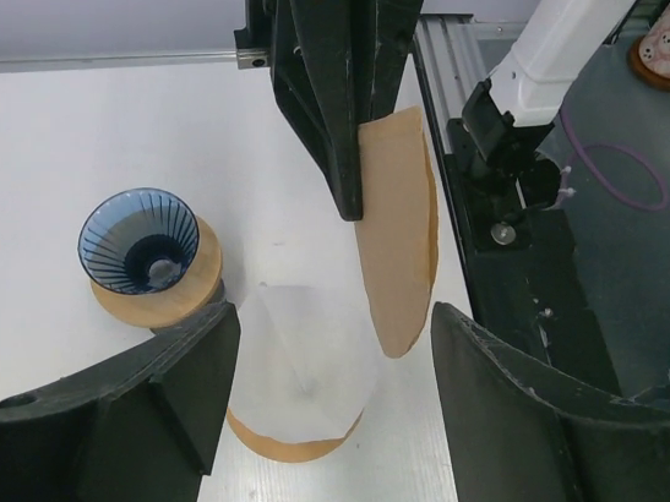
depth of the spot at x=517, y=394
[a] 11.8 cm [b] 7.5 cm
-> [b] 7.5 cm
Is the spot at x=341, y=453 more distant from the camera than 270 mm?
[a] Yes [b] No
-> [a] Yes
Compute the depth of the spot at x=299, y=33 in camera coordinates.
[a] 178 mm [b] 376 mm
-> [a] 178 mm
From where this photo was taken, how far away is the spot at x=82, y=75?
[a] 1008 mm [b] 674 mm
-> [b] 674 mm
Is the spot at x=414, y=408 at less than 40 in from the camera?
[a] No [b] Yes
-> [b] Yes
